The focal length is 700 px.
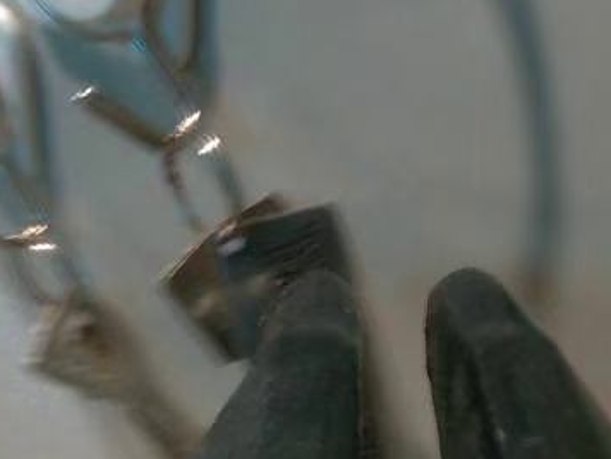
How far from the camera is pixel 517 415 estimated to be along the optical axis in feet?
0.206

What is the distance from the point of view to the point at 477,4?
0.342 ft

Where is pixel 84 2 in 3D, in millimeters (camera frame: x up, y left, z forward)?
(46, 45, 145)

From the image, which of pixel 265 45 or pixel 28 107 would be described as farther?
pixel 28 107

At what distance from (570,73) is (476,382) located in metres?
0.055

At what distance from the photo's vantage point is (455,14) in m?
0.107

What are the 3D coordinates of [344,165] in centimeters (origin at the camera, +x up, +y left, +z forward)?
(1.2, -0.8, 13.3)

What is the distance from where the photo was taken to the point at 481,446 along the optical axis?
6.3 cm

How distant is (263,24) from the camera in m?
0.130

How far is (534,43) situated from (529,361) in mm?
54

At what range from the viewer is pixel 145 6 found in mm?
146

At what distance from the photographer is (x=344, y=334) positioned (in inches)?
3.14

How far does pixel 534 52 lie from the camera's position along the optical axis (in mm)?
102

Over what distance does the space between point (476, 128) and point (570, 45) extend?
0.068ft

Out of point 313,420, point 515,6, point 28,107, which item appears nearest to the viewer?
point 313,420

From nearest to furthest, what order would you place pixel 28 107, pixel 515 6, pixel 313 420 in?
pixel 313 420 < pixel 515 6 < pixel 28 107

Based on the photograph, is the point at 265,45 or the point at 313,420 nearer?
the point at 313,420

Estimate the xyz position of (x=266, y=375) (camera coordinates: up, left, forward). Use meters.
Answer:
(-0.015, 0.004, 0.071)

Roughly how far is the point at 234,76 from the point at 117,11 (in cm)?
2.8

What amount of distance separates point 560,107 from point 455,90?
1.8 centimetres

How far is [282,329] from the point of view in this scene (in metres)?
0.079

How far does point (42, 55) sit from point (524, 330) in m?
0.142
